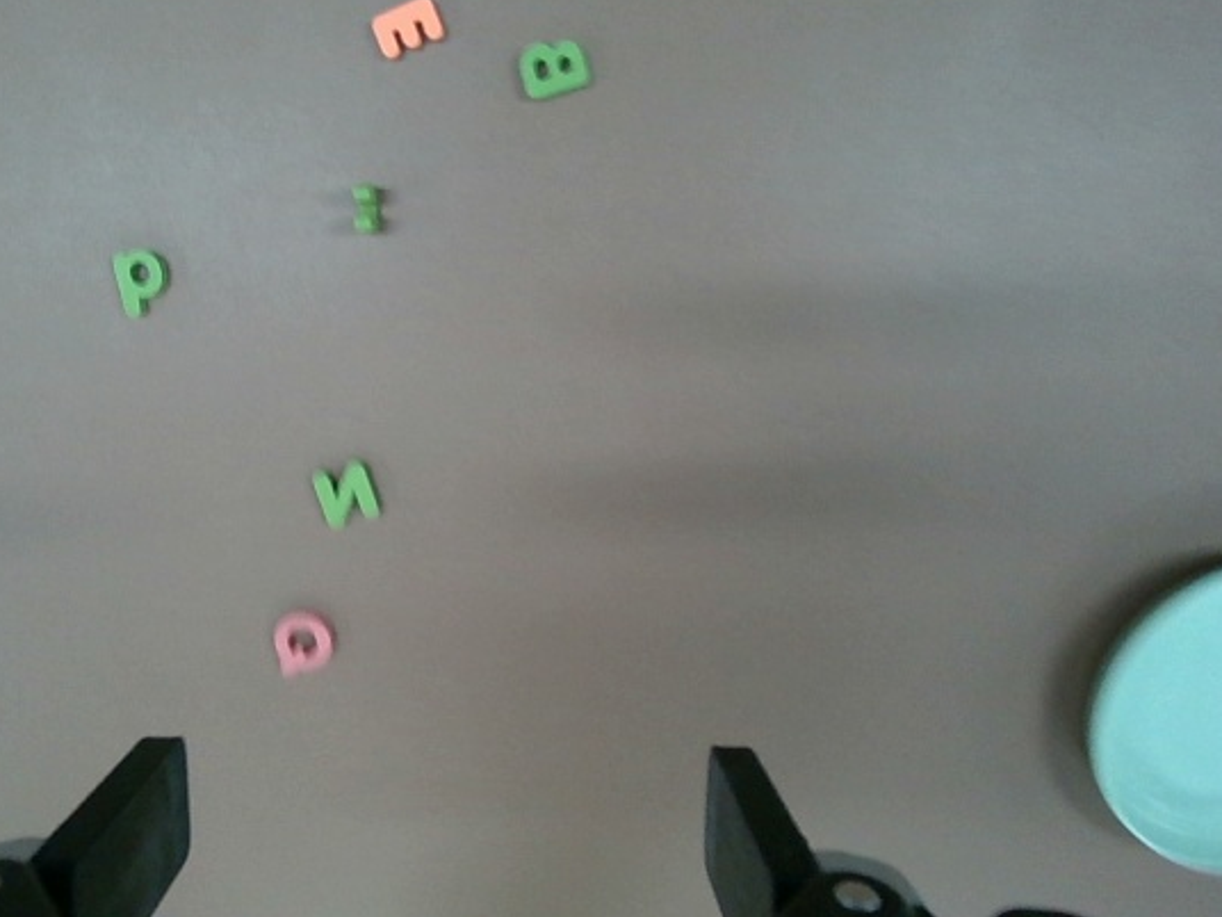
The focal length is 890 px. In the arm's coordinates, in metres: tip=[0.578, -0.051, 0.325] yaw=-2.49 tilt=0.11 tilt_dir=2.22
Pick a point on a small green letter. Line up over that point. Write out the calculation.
Small green letter: pixel (140, 272)
Spot straight below the gripper: (485, 447)
Offset right in the picture ≈ -0.182 m
Offset up in the picture ≈ 0.098 m
Picture right, in the arm's axes = (cos(yaw), sin(yaw)) = (cos(-2.49), sin(-2.49)) = (-0.795, -0.606)
Picture up, in the arm's axes = (-sin(yaw), cos(yaw)) = (0.606, -0.795)
Move = offset right × picture right + offset up × picture up = -0.182 × (-0.795, -0.606) + 0.098 × (0.606, -0.795) = (0.204, 0.032) m
New position = tip + move = (0.578, -0.051) + (0.204, 0.032) = (0.782, -0.019) m
Length of the move = √(0.204² + 0.032²) = 0.206 m
Lined up already (within 0.02 m)? 0.206 ≥ 0.02, so no
